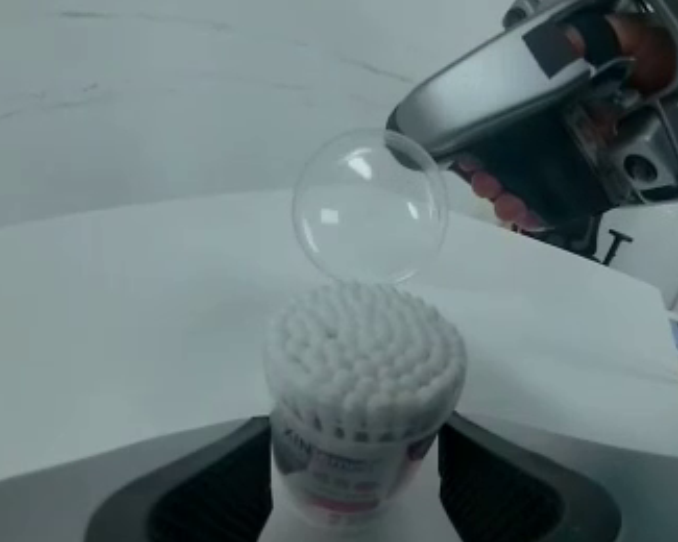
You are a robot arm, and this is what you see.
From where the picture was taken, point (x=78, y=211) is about 19.3in away.
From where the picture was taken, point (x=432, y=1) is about 32.3in away.
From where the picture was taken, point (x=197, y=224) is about 14.4in away.
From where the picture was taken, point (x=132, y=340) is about 7.3in away.
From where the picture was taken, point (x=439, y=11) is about 33.8in away.
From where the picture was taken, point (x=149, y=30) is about 17.2in away.
